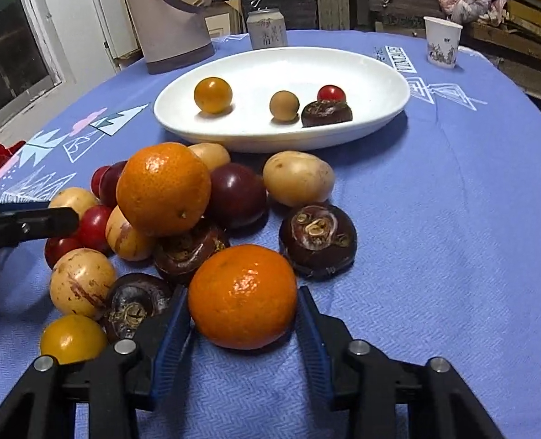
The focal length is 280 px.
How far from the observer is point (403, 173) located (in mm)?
187

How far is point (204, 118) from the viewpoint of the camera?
0.877 ft

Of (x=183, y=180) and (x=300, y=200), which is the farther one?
(x=300, y=200)

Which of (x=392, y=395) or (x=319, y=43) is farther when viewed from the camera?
(x=319, y=43)

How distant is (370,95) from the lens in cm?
26.4

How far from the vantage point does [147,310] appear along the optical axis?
0.115 meters

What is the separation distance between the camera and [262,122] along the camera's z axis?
0.815 ft

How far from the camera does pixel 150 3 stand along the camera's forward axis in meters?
0.386

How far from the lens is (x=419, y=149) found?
0.206 metres

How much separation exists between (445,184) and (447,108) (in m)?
0.149

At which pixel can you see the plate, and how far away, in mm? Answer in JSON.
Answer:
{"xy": [382, 76], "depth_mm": 264}

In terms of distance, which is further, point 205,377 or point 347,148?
point 347,148

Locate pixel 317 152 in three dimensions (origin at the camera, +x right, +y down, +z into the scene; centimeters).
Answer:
(3.8, -5.2, 21.4)

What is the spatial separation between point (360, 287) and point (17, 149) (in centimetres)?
111.3

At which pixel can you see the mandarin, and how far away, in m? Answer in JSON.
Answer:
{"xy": [242, 303], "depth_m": 0.097}

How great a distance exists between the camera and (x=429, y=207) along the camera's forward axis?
0.532ft

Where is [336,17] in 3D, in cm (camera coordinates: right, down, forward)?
(36.0, -100.7, 111.4)

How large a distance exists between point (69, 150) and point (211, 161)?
280 mm

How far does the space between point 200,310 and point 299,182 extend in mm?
84
